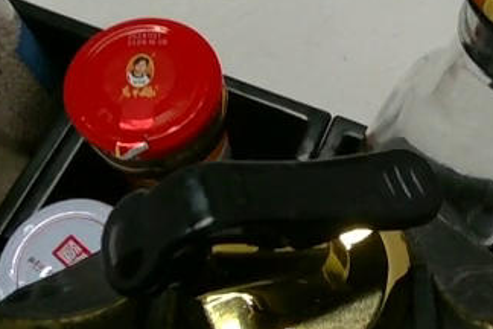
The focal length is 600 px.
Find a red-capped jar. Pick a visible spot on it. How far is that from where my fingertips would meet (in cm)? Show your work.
Where the fingertips would meet: pixel (310, 186), depth ≈ 14.9 cm
Red-capped jar: pixel (146, 98), depth ≈ 24.7 cm
Ahead = object depth - fingertip depth = 24.7 - 14.9 = 9.8 cm
Right of the fingertips ≈ -7.1 cm
Down from the fingertips ≈ -2.5 cm
Distance = √(ahead² + right² + down²) = √(9.8² + (-7.1)² + (-2.5)²) = 12.4 cm
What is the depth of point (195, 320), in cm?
9.5
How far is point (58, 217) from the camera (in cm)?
26.3
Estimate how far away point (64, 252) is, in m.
0.256
